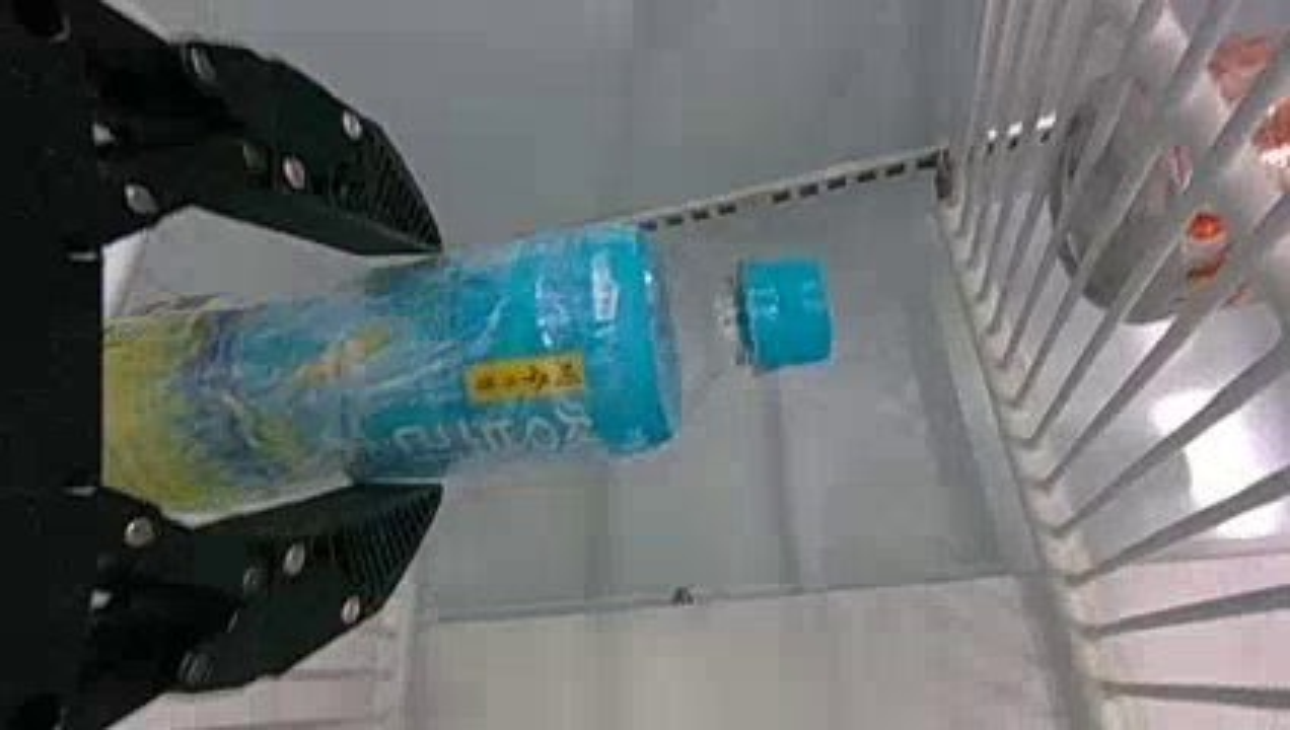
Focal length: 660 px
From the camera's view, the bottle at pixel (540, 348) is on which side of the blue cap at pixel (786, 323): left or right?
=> Left
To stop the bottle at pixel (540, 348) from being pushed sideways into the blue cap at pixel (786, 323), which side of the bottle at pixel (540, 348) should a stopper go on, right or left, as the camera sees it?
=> Right
